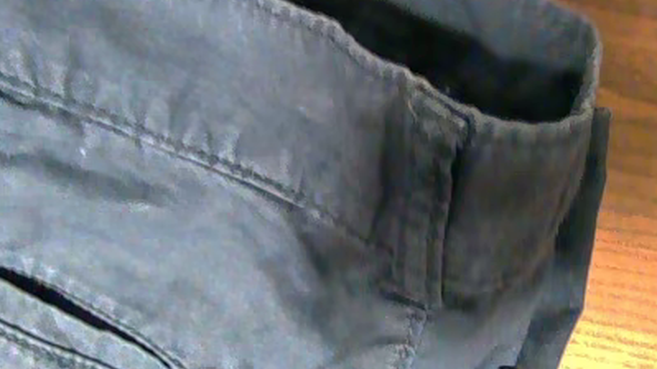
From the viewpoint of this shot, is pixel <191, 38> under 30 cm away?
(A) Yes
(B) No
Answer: A
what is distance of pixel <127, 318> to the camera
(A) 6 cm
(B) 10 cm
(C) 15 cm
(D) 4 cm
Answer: C
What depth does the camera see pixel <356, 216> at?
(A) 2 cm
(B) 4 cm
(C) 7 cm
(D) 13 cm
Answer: D
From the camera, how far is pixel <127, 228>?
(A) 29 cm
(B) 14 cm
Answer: B
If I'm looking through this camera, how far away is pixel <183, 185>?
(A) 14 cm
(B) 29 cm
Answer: A
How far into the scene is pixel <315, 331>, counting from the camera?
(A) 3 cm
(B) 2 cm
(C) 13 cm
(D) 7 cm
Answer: C
